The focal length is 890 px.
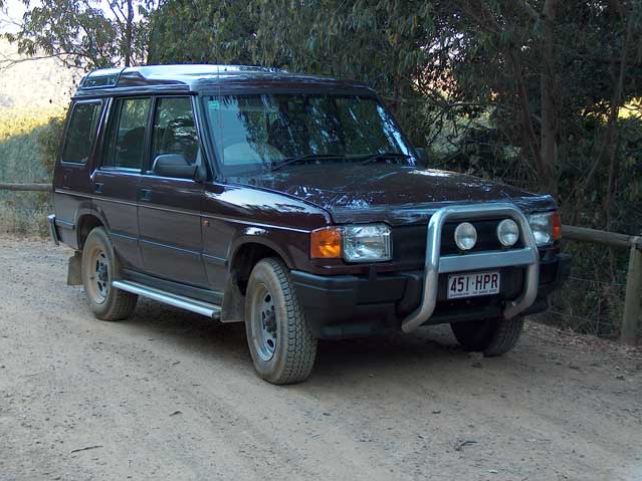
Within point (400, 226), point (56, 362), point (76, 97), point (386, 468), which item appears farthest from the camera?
point (76, 97)

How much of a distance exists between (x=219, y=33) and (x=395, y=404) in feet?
22.5

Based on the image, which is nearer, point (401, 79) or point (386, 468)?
point (386, 468)

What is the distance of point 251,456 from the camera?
4.69m

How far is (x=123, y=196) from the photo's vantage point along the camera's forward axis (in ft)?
24.1

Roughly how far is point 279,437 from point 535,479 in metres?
1.41

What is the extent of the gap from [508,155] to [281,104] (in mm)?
4495

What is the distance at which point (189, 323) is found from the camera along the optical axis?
26.1ft

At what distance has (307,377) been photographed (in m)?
5.94

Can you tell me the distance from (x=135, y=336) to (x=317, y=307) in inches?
103

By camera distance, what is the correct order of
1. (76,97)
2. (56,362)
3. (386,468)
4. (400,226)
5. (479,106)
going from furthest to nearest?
(479,106)
(76,97)
(56,362)
(400,226)
(386,468)

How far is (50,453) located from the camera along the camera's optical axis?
4.76 meters

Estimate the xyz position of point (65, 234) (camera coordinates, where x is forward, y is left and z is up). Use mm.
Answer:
(8585, 2451, 58)

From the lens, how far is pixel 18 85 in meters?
40.5

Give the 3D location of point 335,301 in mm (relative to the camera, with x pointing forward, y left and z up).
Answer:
(5203, -82, -357)

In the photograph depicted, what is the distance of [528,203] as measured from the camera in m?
5.90

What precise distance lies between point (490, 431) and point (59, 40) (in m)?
12.4

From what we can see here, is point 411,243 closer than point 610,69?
Yes

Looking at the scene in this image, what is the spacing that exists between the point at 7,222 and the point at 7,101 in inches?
1065

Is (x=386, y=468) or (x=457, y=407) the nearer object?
(x=386, y=468)

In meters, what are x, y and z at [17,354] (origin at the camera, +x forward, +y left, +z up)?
(6.74, 2.29, -0.86)

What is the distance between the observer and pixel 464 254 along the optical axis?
5.47 m

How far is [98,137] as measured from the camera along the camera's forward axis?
313 inches
